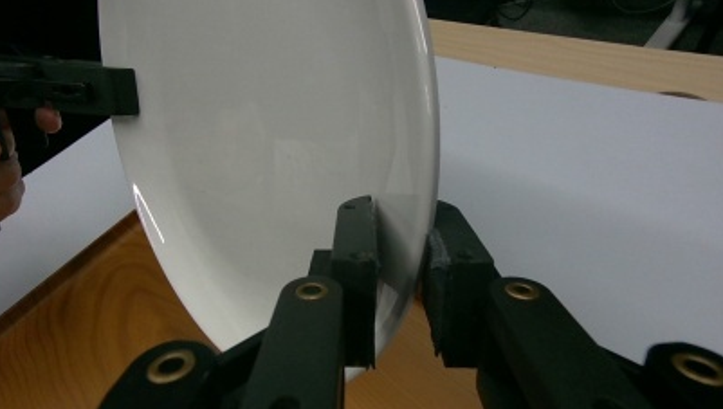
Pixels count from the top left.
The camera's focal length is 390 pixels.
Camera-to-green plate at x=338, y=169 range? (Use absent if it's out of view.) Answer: absent
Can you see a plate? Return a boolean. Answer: true
